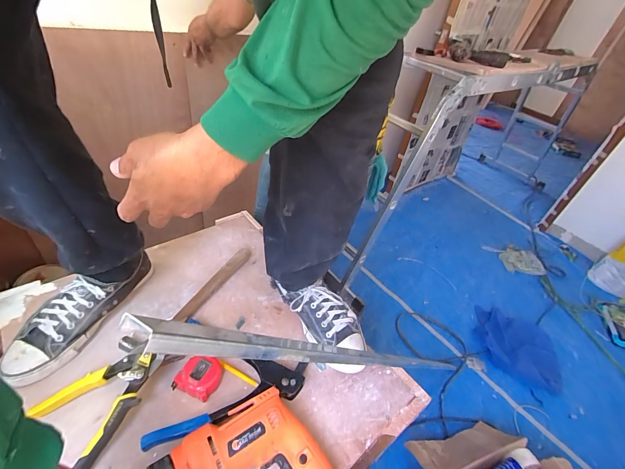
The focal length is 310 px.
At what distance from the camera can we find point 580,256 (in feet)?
5.70

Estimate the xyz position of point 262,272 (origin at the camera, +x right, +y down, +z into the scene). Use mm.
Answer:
(-119, 89, 725)

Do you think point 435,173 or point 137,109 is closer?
point 137,109

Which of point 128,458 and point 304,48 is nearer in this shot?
point 304,48

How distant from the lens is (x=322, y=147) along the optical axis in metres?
0.38

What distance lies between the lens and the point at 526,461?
85.7cm

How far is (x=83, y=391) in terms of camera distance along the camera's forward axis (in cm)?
46.6

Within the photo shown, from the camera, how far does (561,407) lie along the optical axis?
1.13m

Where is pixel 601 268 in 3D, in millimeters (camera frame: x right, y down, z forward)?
(1505, 175, 1600)

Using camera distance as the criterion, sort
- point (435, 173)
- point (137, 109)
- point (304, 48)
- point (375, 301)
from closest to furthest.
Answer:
point (304, 48)
point (137, 109)
point (375, 301)
point (435, 173)

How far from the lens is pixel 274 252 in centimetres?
54.0

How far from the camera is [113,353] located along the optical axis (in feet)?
1.80

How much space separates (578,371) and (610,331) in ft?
1.12

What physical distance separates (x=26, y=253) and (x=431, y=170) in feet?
7.69

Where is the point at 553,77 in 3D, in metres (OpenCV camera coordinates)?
(1.168, -0.759, 1.486)

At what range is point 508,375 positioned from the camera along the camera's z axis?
1.18 metres

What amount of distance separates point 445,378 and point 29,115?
1.35 meters

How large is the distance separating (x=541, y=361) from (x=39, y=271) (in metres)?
1.91

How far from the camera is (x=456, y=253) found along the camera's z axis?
5.694 ft

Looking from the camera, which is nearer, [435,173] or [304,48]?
[304,48]

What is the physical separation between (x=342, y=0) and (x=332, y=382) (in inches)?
21.36

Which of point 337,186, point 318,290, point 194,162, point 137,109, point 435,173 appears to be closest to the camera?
point 194,162

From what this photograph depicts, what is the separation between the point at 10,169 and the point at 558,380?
1654mm
